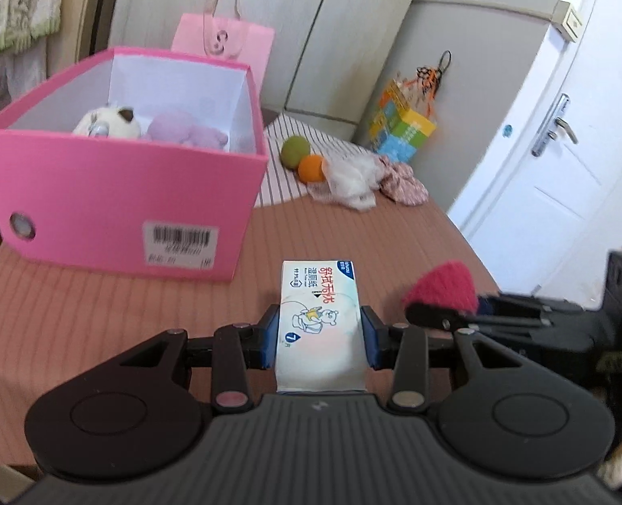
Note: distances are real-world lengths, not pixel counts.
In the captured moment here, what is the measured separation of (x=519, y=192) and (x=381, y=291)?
2.571 ft

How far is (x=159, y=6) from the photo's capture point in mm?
614

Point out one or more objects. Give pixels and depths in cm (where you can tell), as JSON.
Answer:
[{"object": "flowery pink cloth", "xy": [403, 183], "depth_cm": 42.5}, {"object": "orange ball", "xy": [312, 169], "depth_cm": 34.9}, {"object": "white mesh bath pouf", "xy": [351, 183]}, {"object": "pale purple plush toy", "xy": [186, 130], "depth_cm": 30.7}, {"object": "green ball", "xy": [295, 152], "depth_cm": 37.5}, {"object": "pink box", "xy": [125, 203], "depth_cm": 14.9}]

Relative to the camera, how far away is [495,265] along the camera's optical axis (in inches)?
39.35

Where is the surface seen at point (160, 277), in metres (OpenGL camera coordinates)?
(-0.110, -0.019, -0.202)

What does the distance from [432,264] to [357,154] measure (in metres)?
0.164

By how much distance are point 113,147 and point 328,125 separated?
46.16 inches

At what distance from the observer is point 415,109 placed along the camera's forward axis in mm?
782

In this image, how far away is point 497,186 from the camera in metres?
0.729

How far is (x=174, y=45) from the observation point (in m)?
0.669

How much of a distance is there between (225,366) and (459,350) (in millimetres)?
69

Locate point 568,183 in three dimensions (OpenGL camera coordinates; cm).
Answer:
(92.4, 23.6, -76.3)

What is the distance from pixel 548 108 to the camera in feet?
1.809

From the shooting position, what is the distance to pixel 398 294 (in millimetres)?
279

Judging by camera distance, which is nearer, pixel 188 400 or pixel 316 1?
pixel 188 400

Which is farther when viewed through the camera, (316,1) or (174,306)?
(316,1)

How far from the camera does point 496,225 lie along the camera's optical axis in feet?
2.759

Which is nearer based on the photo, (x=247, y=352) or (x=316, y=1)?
(x=247, y=352)
